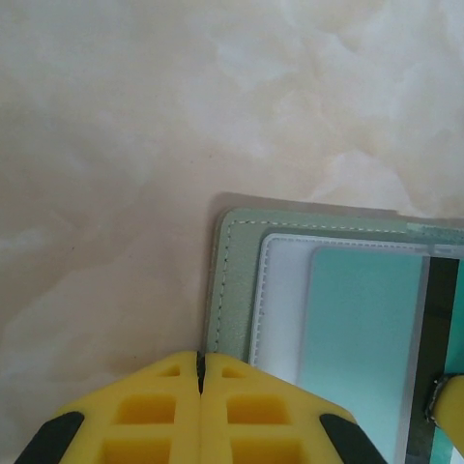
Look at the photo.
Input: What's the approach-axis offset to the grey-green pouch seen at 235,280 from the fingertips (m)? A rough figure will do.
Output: 0.01 m
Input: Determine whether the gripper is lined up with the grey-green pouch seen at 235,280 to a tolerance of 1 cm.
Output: No
